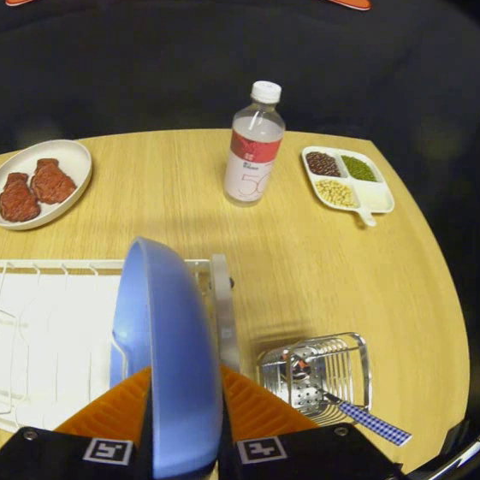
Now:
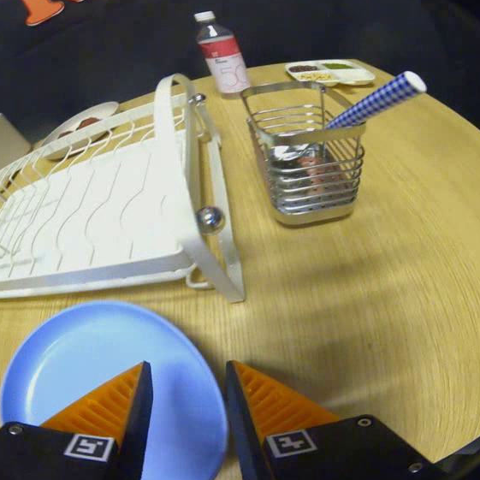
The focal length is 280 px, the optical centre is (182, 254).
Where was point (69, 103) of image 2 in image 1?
[25, 115]
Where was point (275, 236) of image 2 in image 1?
hidden
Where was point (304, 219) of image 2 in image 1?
hidden
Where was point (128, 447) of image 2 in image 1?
on the gripper
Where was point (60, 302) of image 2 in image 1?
hidden
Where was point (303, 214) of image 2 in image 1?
hidden
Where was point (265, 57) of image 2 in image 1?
hidden
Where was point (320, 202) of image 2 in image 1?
hidden
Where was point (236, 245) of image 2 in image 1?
hidden
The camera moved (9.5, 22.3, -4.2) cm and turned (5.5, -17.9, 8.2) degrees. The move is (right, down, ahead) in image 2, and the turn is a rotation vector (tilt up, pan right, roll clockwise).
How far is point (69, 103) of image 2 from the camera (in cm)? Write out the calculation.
In image 1: (25, 115)
Lens distortion: too large to triangulate
Estimated depth ≈ 62.2 cm
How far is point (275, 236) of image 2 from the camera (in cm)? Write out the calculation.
In image 1: hidden, so can't triangulate
Estimated depth ≈ 20.8 cm
